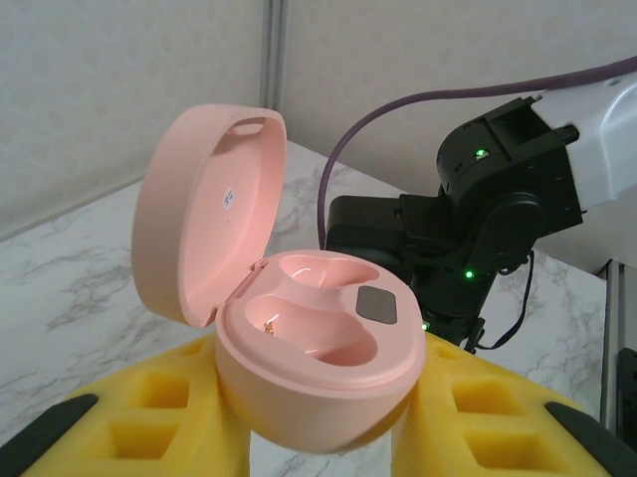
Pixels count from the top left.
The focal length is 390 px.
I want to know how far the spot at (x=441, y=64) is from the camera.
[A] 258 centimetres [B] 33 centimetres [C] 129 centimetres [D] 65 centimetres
[D] 65 centimetres
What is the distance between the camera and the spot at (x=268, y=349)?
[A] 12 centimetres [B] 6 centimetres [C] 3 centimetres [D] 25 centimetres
[B] 6 centimetres
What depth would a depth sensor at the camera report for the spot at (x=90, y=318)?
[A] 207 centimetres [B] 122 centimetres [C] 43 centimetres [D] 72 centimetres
[C] 43 centimetres
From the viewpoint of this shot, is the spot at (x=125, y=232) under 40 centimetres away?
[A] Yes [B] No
[B] No
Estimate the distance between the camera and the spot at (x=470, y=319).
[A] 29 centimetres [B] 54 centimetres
[A] 29 centimetres
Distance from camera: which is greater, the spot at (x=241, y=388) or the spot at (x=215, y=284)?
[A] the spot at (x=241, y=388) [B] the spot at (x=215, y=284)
[B] the spot at (x=215, y=284)
